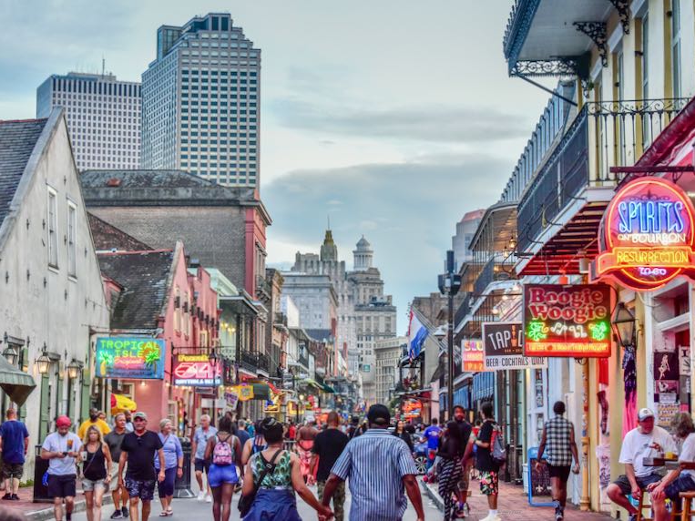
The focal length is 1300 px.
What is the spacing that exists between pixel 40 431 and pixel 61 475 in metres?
11.6

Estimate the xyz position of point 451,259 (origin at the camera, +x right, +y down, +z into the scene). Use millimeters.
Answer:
(2816, -37, 35280)

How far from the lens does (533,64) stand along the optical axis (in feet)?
72.6

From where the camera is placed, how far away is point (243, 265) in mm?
70377

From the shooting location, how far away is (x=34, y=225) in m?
29.1

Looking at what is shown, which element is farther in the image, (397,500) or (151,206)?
(151,206)

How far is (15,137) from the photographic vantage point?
30.6 m

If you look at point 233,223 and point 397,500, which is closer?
point 397,500

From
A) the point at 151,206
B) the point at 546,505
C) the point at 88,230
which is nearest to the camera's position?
the point at 546,505

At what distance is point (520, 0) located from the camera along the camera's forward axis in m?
19.5

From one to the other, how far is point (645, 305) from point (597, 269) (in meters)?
4.38

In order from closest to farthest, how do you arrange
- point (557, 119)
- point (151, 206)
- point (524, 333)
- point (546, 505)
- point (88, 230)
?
point (524, 333) < point (546, 505) < point (557, 119) < point (88, 230) < point (151, 206)

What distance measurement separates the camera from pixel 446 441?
1936cm

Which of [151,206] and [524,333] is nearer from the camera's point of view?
[524,333]

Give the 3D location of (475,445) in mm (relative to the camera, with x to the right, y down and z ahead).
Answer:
(1948, 2832, 19874)

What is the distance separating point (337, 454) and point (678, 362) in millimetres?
4657

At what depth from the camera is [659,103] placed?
15.9 m

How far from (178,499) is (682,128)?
16.9 metres

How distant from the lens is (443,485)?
19156mm

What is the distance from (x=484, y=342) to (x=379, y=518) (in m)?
15.9

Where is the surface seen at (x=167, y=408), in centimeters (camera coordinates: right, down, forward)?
(-646, 531, 4663)

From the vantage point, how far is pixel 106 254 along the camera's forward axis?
50.3 m

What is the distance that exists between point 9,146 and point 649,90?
1773cm
